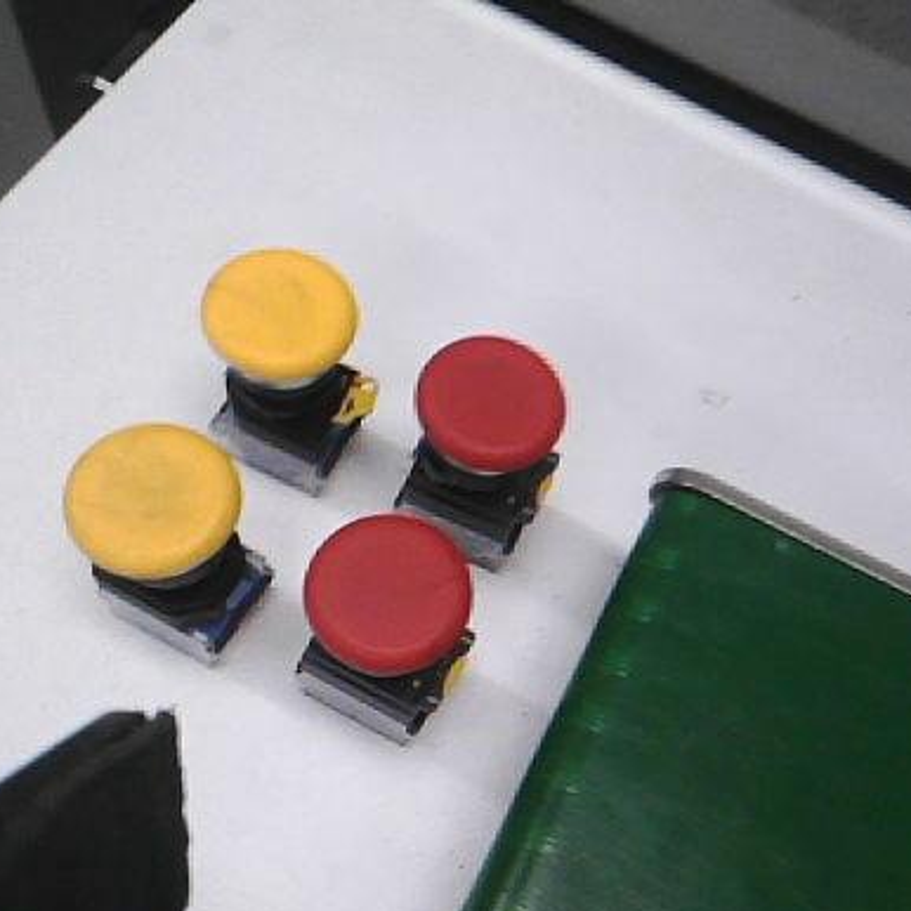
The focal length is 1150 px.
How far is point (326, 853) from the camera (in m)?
0.30
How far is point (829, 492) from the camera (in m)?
0.38
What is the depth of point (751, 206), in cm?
42.5
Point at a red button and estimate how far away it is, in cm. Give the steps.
Position in the image: (390, 579)
Endpoints: (305, 595), (470, 595)
Apparent span = 470 - 305 = 165 px
Real span ≈ 3.7 cm
Depth = focal length · real span / apparent span = 1150 · 3.7 / 165 = 25.8 cm
